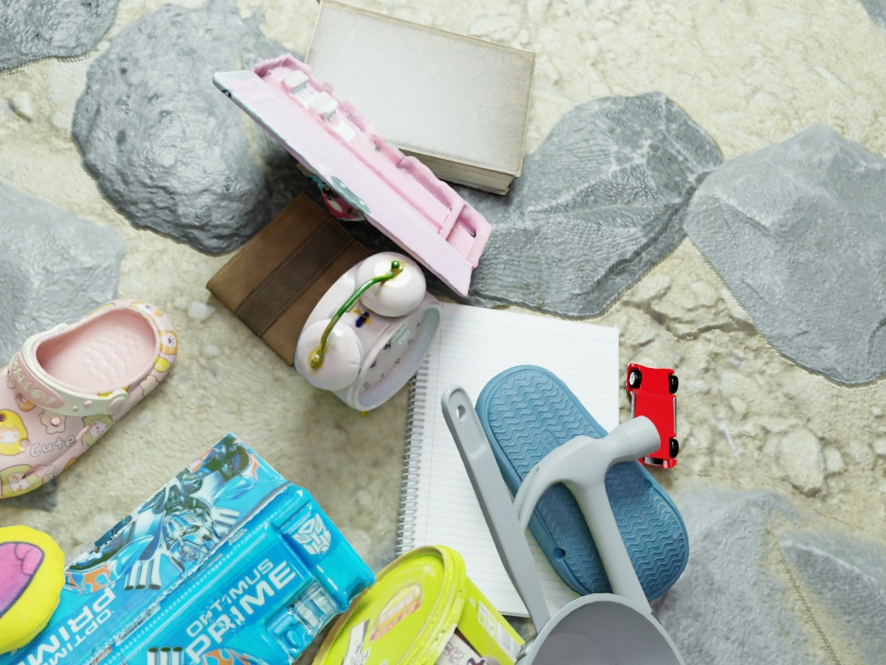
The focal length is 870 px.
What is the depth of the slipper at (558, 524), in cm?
66.4
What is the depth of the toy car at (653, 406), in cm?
72.0
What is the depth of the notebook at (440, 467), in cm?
69.9
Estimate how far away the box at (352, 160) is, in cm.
66.8
